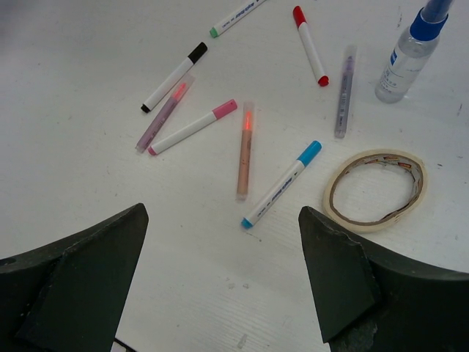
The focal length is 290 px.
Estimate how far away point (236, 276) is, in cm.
29.8
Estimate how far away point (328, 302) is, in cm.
10.6
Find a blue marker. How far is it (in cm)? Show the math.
Pixel: (303, 160)
Edge pixels: (244, 227), (319, 143)
Apparent size = √((319 - 244)² + (227 - 143)²) = 113 px
Real size ≈ 12.3 cm
Depth = focal length · real size / apparent size = 290 · 12.3 / 113 = 31.6 cm
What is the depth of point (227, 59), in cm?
37.9
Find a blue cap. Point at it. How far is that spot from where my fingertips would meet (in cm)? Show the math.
Where the fingertips would meet: pixel (222, 212), depth ≈ 14.9 cm
Blue cap: pixel (315, 147), depth ≈ 31.3 cm
Forward = object depth - fingertip depth = 31.3 - 14.9 = 16.4 cm
Right of the fingertips ≈ 9.4 cm
Down from the fingertips ≈ -5.3 cm
Total distance = √(forward² + right² + down²) = √(16.4² + 9.4² + (-5.3)²) = 19.6 cm
